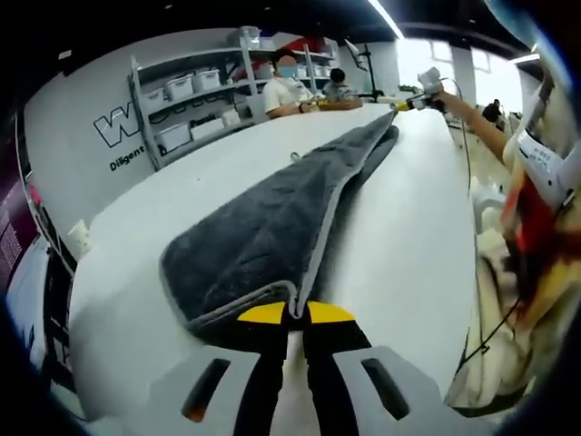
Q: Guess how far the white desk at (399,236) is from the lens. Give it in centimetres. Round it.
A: I'd estimate 19 cm.
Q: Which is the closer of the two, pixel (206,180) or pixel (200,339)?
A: Looks like pixel (200,339).
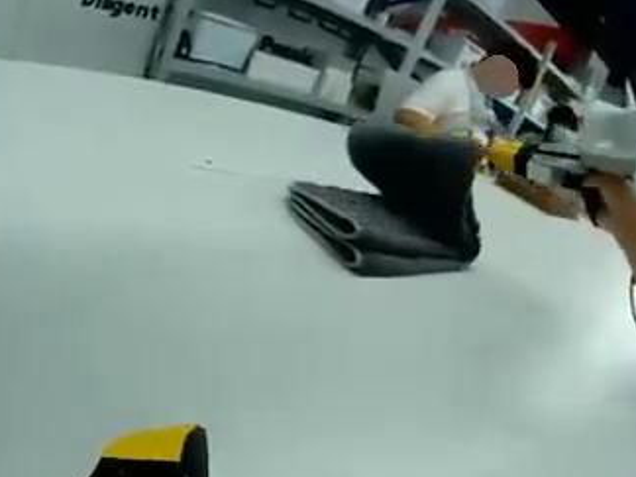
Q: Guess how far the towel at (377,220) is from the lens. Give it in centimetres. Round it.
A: I'd estimate 42 cm.
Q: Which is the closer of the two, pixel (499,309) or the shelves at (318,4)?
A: Looks like pixel (499,309).
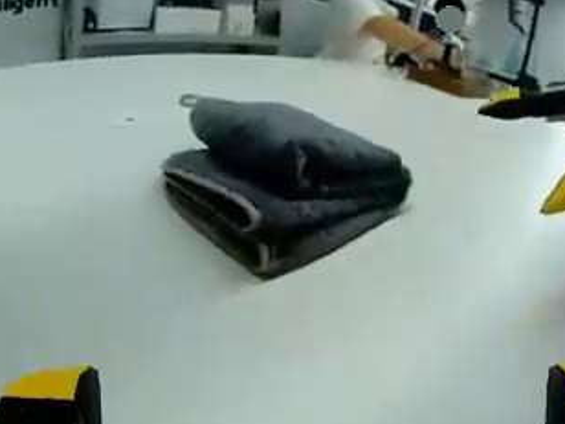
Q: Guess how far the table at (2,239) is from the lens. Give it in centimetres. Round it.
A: I'd estimate 24 cm.
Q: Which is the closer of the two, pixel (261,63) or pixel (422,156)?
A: Looks like pixel (422,156).
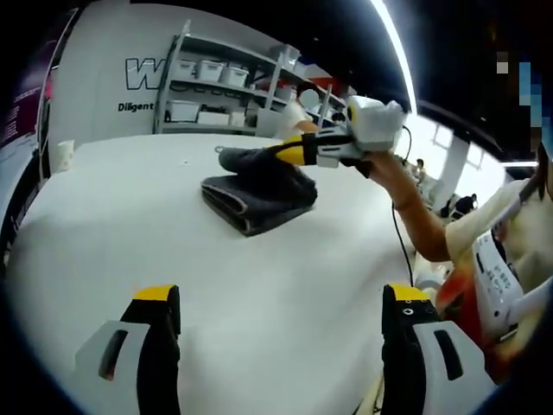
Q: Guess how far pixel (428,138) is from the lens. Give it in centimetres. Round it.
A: I'd estimate 389 cm.
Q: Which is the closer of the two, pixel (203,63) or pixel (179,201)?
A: Looks like pixel (179,201).
